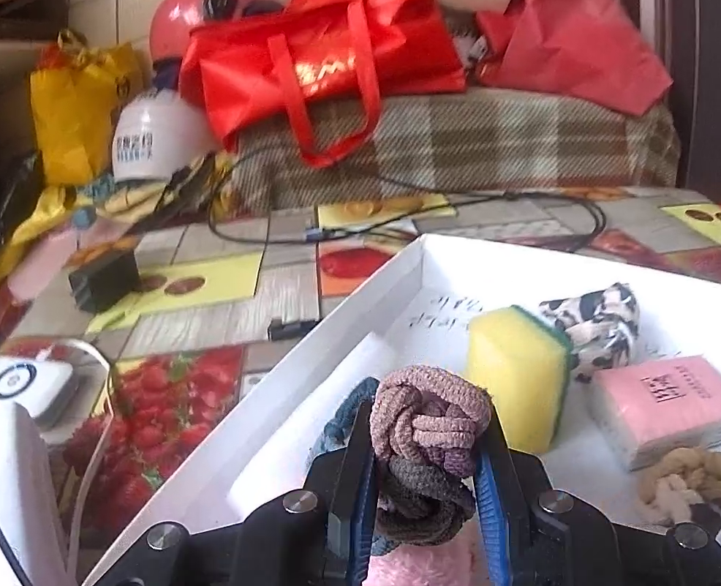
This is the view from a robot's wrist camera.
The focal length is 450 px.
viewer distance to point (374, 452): 9.4 centimetres.
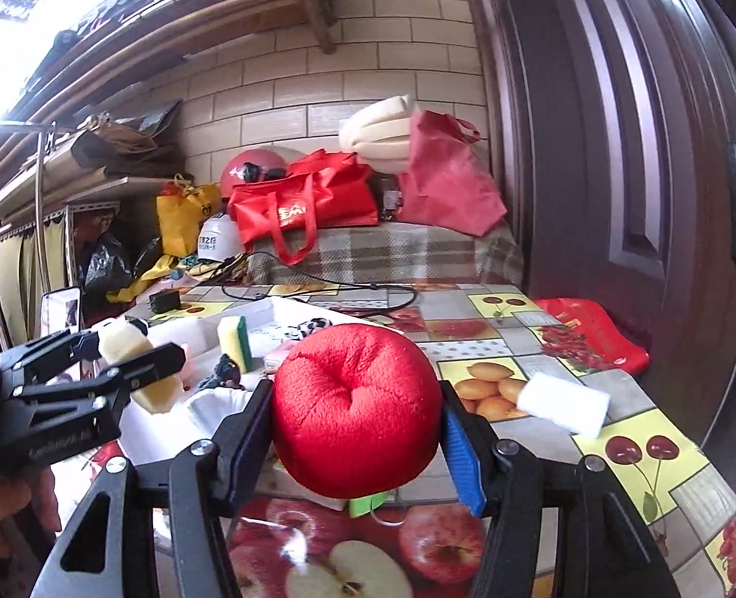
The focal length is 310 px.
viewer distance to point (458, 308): 53.9 centimetres.
